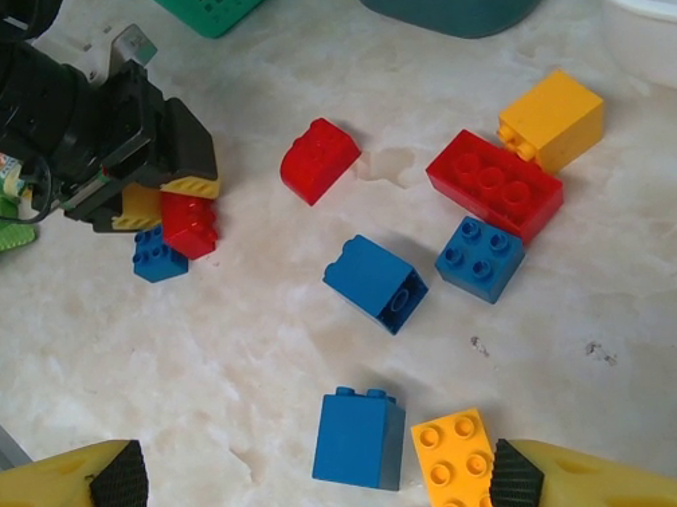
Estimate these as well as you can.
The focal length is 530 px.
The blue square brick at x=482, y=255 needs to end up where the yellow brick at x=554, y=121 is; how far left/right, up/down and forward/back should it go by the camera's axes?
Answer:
3.5cm to the right, 6.6cm up, 0.1cm back
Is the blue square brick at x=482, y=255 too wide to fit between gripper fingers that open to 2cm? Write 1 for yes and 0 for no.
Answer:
1
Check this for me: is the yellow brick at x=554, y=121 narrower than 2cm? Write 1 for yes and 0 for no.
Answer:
0
